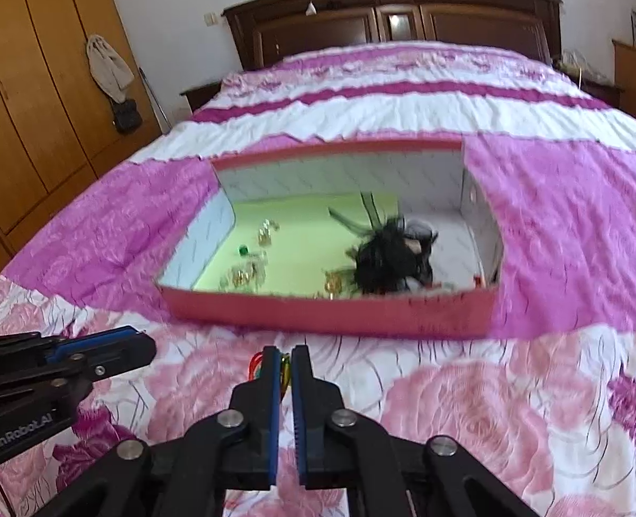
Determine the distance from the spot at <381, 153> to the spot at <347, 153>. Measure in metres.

0.03

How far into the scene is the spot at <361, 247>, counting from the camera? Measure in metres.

0.25

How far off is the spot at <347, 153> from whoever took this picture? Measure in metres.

0.31

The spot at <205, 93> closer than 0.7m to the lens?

No

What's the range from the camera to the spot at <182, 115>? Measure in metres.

2.17

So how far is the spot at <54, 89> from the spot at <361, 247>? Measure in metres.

2.17

